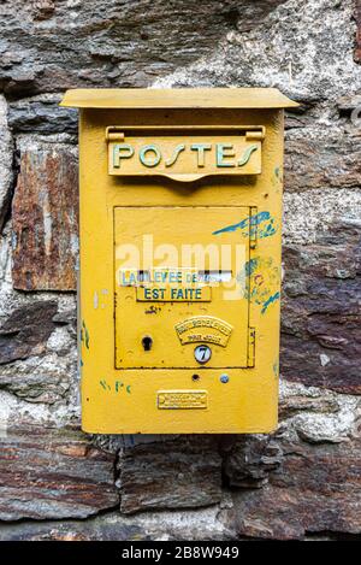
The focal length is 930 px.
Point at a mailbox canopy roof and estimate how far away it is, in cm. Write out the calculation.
Pixel: (176, 98)
Edge pixels: (63, 100), (296, 103)
Size in the image = √((296 - 63)² + (103 - 100)²) = 233 px
Physical size ≈ 29.1 cm
Distance = focal length × physical size / size in the image = 930 × 29.1 / 233 = 116.2 cm
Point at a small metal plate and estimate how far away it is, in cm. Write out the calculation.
Pixel: (182, 399)
Edge pixels: (157, 400), (207, 399)
Size in the image = √((207 - 157)² + (400 - 399)²) = 50 px
Physical size ≈ 6.4 cm
Distance = focal length × physical size / size in the image = 930 × 6.4 / 50 = 119.0 cm
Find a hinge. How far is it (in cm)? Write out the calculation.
Pixel: (194, 129)
Edge pixels: (106, 130), (265, 130)
Size in the image = 265 - 106 = 159 px
Physical size ≈ 19.5 cm
Distance = focal length × physical size / size in the image = 930 × 19.5 / 159 = 114.1 cm
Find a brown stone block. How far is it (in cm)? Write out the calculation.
Pixel: (46, 219)
Edge pixels: (43, 289), (48, 146)
Size in the image = √((48 - 43)² + (289 - 146)²) = 143 px
Physical size ≈ 20.5 cm
Distance = focal length × physical size / size in the image = 930 × 20.5 / 143 = 133.3 cm
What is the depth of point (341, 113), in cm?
133.3
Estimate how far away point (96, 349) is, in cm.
117.7
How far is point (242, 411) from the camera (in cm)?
118.9
